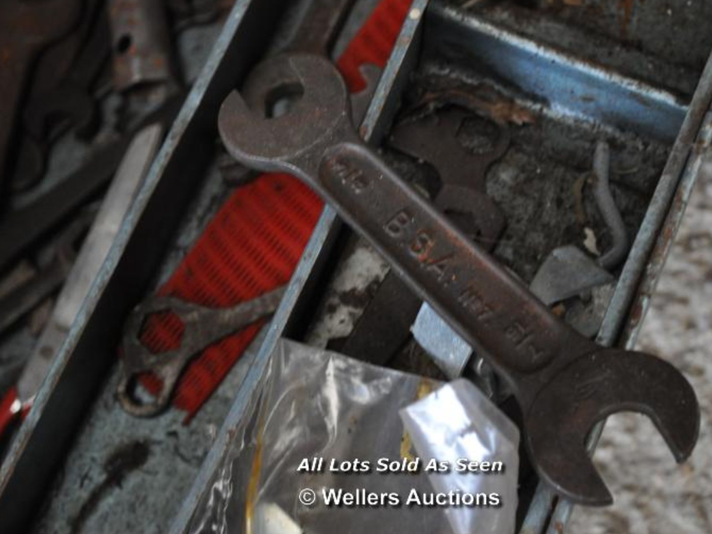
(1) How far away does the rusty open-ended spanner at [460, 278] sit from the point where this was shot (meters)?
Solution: Approx. 0.364 meters
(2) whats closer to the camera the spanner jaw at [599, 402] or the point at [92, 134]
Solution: The spanner jaw at [599, 402]
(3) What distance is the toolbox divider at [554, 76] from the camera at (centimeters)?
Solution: Approx. 41.1 centimeters
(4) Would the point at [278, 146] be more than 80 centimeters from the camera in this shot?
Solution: No
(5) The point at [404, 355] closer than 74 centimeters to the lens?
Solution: Yes
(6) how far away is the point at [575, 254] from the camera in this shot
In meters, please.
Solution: Approx. 0.390 meters
